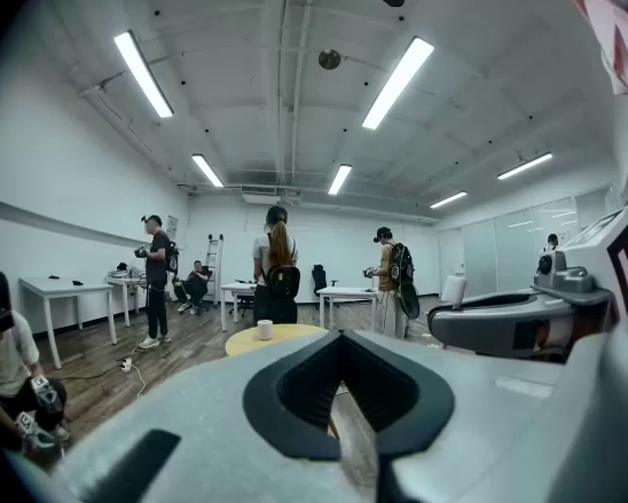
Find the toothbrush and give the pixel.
I don't see any toothbrush in this image.

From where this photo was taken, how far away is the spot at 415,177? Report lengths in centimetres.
411 cm

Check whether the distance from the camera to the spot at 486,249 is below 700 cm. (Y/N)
Y

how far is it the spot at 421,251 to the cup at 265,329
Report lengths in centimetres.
577 cm

